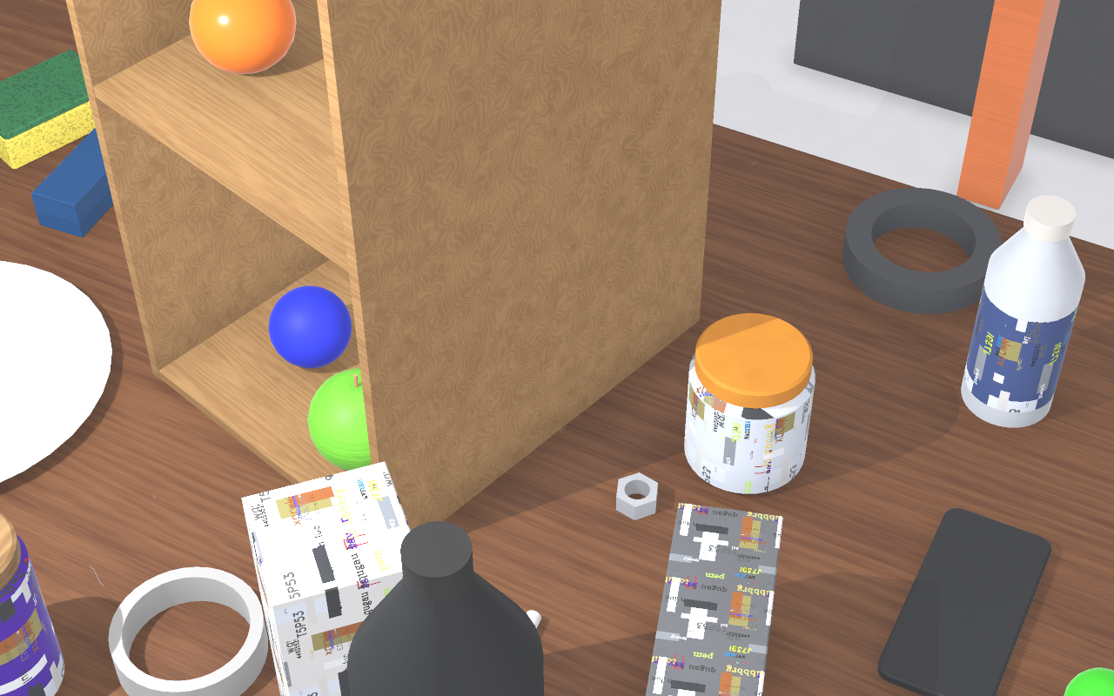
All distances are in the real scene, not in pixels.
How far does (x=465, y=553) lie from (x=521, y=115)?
0.335 m

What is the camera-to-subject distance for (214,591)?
3.658ft

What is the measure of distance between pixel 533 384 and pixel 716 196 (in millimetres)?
302

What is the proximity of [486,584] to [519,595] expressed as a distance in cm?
33.9

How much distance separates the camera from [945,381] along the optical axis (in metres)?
1.255

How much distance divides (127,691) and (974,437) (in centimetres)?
57.3

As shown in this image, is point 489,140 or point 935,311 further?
point 935,311

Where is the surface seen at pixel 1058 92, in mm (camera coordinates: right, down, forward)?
(790, -402, 2849)

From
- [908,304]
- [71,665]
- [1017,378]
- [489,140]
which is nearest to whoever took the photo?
[489,140]

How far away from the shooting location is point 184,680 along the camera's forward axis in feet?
3.457

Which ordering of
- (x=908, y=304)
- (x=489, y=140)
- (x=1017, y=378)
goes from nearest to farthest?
(x=489, y=140) → (x=1017, y=378) → (x=908, y=304)

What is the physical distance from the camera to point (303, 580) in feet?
2.906

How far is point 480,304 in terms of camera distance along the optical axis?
107.5cm

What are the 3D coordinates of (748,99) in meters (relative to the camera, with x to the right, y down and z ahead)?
(0.317, -0.412, 2.999)

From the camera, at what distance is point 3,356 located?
127.2cm

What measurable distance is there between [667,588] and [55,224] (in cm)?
61.6

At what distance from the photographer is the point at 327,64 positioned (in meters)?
0.878

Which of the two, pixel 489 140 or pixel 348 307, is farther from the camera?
pixel 348 307

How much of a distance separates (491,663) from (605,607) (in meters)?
0.347

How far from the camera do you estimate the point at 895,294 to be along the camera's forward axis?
1.298 metres

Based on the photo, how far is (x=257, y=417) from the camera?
122.4 centimetres

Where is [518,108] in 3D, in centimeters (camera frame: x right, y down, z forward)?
(-2.2, -13.3, 100.5)
